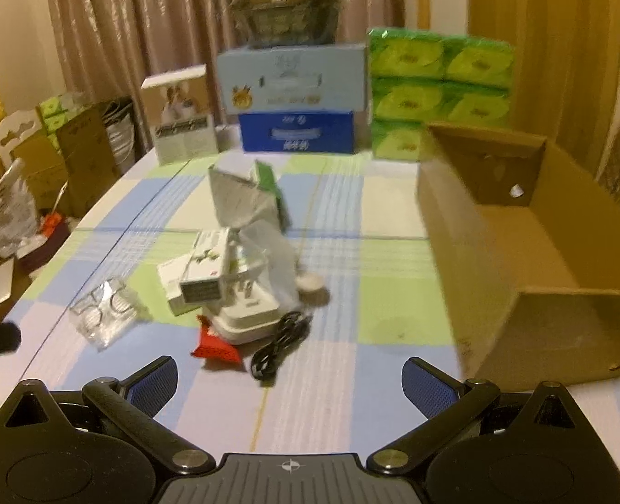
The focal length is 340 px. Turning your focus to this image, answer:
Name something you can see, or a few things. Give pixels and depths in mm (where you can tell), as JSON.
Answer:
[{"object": "large open cardboard box", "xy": [534, 254], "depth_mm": 413}, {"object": "white power adapter", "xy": [245, 314], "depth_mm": 302}, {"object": "coiled black cable", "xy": [280, 346]}, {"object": "red sachet", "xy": [216, 351], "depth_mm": 293}]

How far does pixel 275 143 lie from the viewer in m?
0.669

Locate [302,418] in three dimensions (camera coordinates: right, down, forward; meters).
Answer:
(-0.005, 0.137, 0.261)

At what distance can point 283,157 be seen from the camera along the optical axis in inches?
26.23

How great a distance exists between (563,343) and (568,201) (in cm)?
27.6

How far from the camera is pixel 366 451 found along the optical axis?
23.4cm

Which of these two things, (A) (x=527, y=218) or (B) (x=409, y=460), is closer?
(B) (x=409, y=460)

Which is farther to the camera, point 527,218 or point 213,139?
point 213,139

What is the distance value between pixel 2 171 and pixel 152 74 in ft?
2.883

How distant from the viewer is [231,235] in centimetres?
39.5

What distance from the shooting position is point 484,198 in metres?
0.499

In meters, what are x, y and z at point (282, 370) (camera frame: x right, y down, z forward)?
(-0.024, 0.108, 0.300)

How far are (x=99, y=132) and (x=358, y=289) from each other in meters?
1.441

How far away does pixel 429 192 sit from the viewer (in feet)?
1.395

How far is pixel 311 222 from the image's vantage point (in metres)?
0.487

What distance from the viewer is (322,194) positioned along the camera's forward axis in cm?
54.6

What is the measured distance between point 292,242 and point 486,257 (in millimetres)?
268

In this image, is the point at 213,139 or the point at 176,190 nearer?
the point at 176,190
